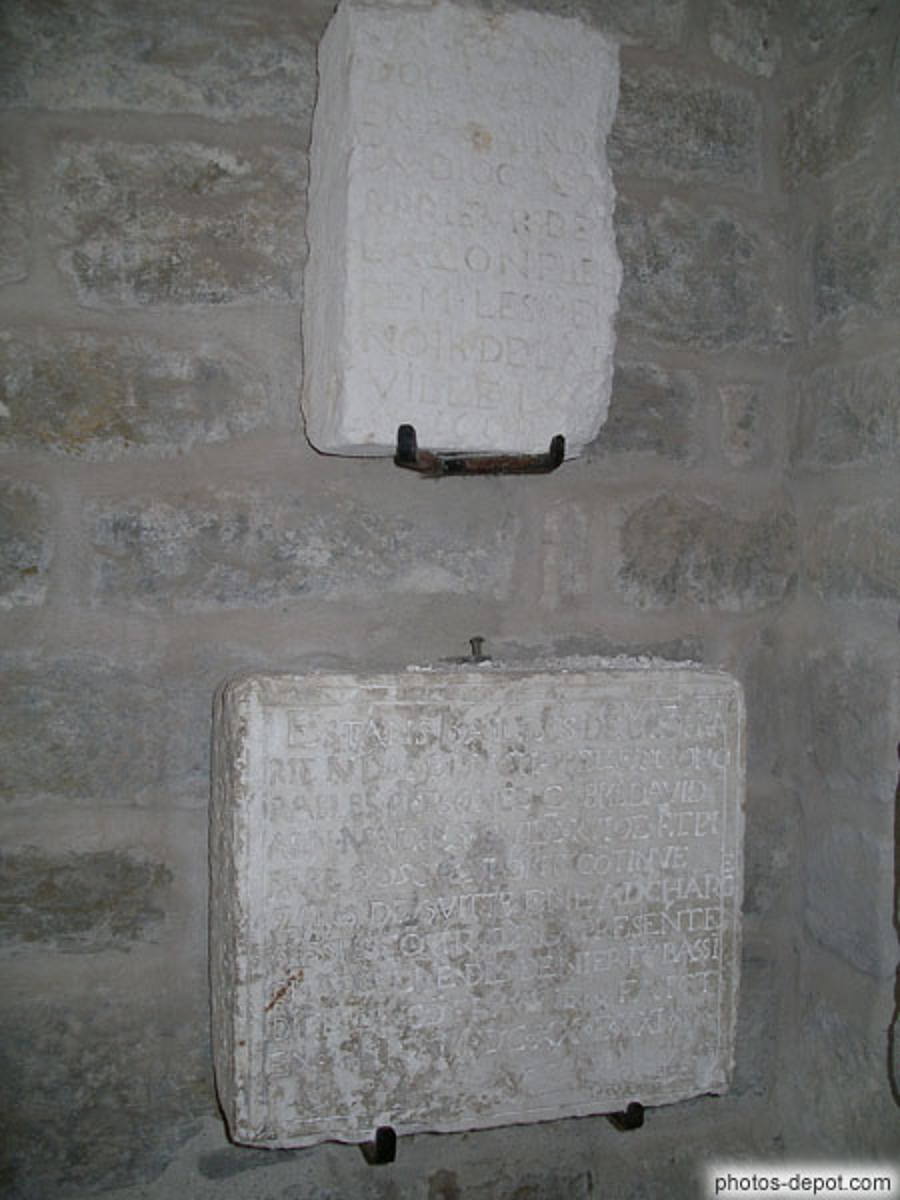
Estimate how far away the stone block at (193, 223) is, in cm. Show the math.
Opposite edges: (52, 220), (302, 220)
True size ≈ 34.8 cm
Size in the image = 302 - 52 = 250 px
Focal length ≈ 1280 px
Distance = focal length × true size / size in the image = 1280 × 34.8 / 250 = 178.2 cm
